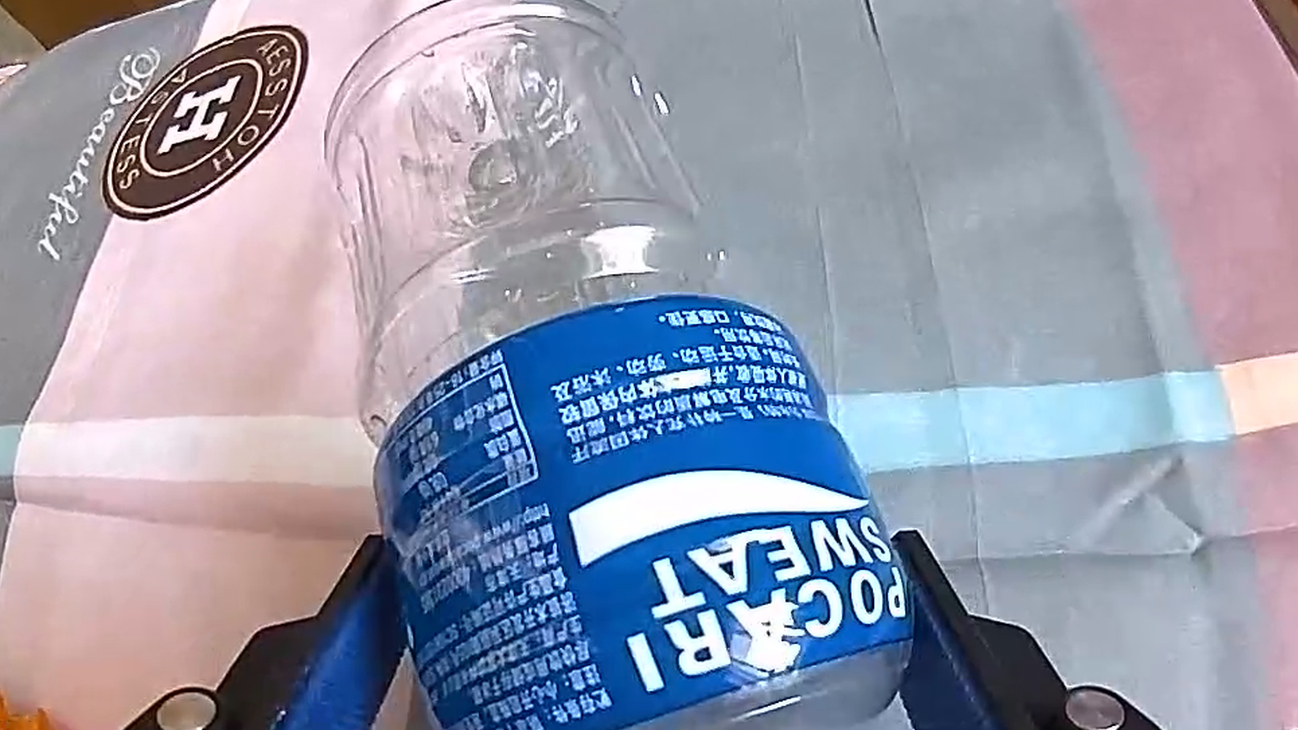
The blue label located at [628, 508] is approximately 5.5 centimetres in width.
